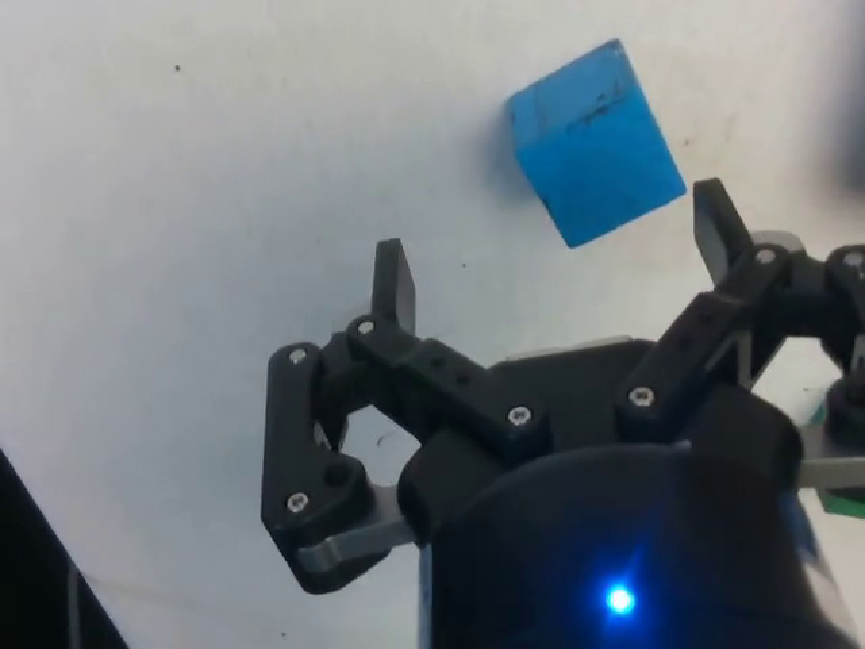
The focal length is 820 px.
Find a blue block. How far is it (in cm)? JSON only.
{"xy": [592, 154], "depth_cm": 30.2}
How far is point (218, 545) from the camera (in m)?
0.533
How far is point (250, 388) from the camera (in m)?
0.448
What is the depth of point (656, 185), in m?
0.308
